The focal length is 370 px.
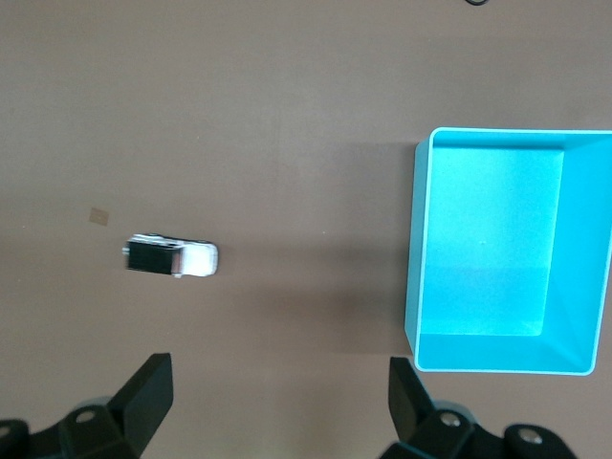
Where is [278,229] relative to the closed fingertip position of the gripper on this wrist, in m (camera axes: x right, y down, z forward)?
(-0.035, -0.063, 0.410)

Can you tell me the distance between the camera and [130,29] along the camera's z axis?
0.533 meters

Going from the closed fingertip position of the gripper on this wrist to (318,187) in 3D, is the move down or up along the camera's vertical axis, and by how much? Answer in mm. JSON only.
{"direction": "up", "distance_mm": 125}

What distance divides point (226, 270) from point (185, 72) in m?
0.303

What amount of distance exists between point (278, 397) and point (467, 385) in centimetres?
31.2

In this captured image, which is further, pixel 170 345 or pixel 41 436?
pixel 170 345

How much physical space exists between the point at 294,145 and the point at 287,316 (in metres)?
0.267

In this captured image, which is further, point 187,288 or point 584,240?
point 187,288

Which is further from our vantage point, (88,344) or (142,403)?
(88,344)

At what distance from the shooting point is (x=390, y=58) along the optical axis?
0.531 metres

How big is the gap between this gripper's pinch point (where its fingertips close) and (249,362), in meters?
0.480

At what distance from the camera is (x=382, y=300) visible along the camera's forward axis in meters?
0.587

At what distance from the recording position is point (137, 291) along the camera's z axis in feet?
1.948

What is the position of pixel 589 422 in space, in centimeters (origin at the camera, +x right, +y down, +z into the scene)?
(46.6, 31.7, 60.9)

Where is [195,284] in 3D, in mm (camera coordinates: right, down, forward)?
(-180, 85, 590)

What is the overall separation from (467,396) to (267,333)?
1.138ft

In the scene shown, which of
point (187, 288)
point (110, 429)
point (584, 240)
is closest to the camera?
point (110, 429)

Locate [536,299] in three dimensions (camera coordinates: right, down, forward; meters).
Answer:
(0.360, 0.108, 0.578)

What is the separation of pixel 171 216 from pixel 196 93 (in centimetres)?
19.0

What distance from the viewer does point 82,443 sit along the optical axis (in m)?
0.095

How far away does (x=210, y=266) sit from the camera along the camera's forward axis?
1.839 ft

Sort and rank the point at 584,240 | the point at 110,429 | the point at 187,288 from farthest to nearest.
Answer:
the point at 187,288
the point at 584,240
the point at 110,429

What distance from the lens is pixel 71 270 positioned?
591 mm

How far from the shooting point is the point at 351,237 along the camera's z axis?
57.3 cm

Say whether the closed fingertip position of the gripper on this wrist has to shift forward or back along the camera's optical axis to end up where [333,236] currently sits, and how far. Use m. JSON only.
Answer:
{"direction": "forward", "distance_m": 0.410}

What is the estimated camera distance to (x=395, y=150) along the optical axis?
1.808ft

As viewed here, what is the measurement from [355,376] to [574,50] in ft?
1.929
